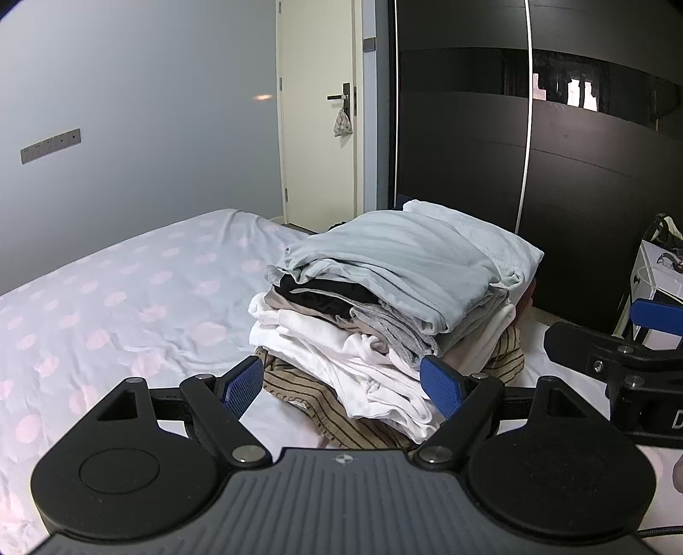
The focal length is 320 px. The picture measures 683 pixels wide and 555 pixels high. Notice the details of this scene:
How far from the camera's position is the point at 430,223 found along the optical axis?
16.38 inches

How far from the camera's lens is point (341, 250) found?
343mm

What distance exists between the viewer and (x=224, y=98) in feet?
6.248

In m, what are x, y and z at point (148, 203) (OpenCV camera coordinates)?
(-1.281, -0.540, 1.777)

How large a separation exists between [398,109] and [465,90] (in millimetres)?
458

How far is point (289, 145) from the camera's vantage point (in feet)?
7.619

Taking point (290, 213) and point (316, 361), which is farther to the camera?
point (290, 213)

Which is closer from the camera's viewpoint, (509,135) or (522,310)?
(522,310)

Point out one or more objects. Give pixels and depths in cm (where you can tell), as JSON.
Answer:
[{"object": "brown striped garment", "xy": [298, 391], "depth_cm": 36.2}, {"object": "dark wardrobe", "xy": [576, 170], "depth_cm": 110.5}, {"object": "bed sheet", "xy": [127, 308], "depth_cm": 66.0}, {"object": "cream door", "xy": [318, 127], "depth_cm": 205.2}, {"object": "pale blue garment", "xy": [396, 260], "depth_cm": 32.2}, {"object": "white bedside table", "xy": [653, 273]}]

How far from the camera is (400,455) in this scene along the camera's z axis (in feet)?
0.198

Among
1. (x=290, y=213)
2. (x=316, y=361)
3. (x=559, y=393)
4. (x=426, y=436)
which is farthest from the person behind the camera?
(x=290, y=213)

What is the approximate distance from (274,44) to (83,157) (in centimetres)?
165.7

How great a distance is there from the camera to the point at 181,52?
4.980ft

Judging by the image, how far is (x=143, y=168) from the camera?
1.670m

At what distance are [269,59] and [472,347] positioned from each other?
101.65 inches

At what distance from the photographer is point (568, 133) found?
106.1 centimetres

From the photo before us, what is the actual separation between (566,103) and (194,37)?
2282 millimetres

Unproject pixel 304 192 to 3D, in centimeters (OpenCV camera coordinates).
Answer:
(-30.6, -72.7, 241.5)
